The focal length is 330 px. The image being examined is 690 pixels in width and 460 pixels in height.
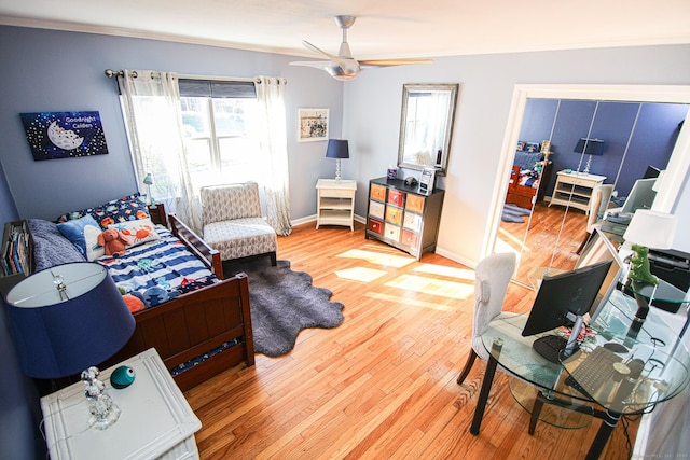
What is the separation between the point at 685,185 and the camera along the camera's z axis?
2.45 metres

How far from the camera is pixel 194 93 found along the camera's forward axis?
3.70 m

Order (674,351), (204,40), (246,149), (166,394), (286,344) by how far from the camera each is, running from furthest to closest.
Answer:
(246,149), (204,40), (286,344), (674,351), (166,394)

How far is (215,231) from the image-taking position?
3.76 m

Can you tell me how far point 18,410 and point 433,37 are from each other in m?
3.48

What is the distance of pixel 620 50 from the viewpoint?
103 inches

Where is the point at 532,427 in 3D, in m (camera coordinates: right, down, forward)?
(1.21, 1.28, 2.11)

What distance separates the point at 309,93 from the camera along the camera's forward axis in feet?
15.3

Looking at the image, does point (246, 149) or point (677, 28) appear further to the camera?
point (246, 149)

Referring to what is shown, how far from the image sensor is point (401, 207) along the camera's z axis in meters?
4.34

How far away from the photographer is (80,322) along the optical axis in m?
1.12

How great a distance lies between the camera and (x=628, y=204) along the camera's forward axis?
113 inches

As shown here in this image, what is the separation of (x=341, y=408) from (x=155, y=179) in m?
3.11

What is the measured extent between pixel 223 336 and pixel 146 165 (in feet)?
7.46

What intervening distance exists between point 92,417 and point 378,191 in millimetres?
3784

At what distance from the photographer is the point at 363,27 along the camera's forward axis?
93.4 inches

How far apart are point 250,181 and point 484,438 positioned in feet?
12.3

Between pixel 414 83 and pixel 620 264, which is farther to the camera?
pixel 414 83

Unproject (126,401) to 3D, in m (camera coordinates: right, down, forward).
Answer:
(-0.99, 0.78, 1.48)

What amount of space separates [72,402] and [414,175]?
4050 millimetres

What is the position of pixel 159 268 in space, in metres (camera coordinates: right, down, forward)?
(-1.59, 0.33, 2.78)

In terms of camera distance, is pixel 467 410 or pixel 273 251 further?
pixel 273 251

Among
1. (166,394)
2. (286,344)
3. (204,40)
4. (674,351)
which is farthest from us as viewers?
(204,40)
